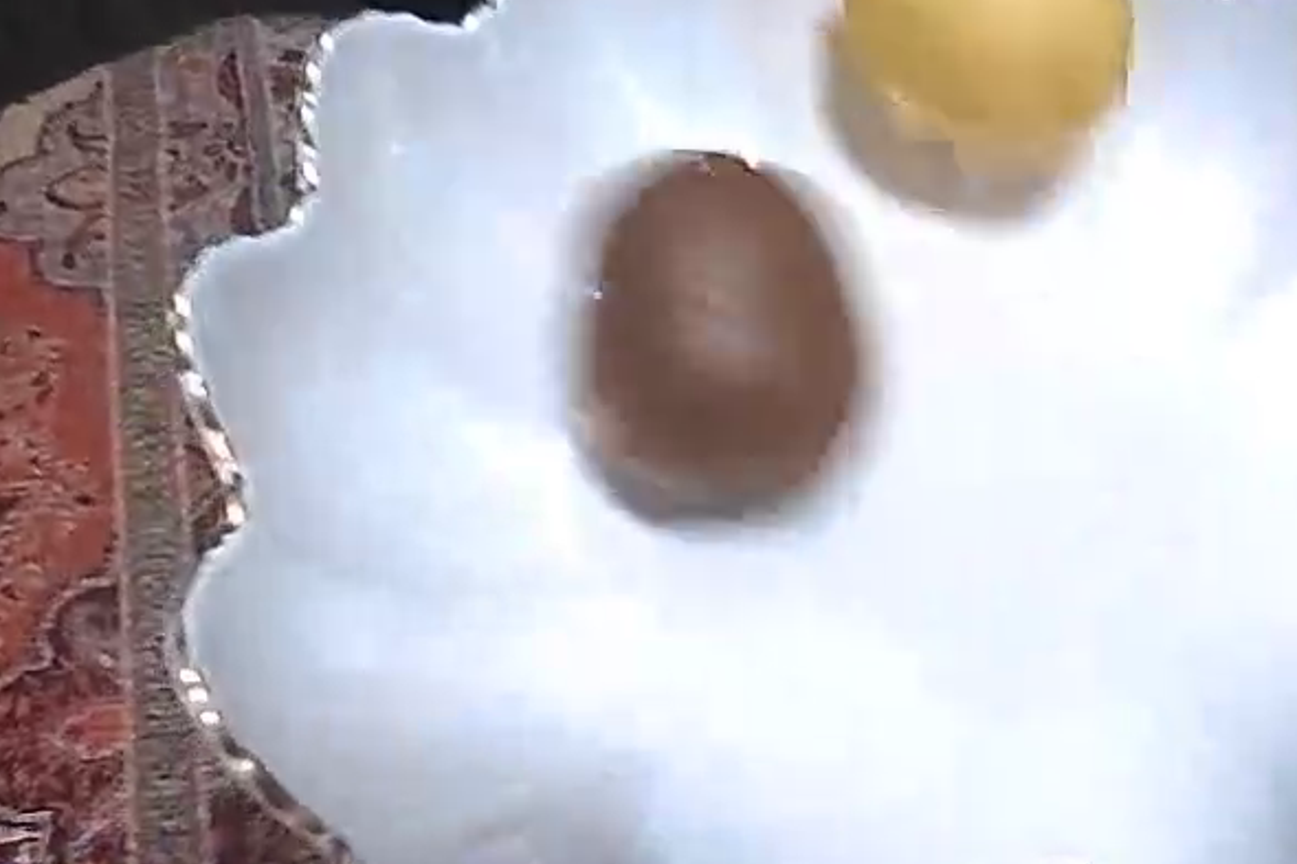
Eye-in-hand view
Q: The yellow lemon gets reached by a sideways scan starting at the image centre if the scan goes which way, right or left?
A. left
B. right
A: B
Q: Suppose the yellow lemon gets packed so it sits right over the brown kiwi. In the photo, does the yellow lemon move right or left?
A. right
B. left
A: B
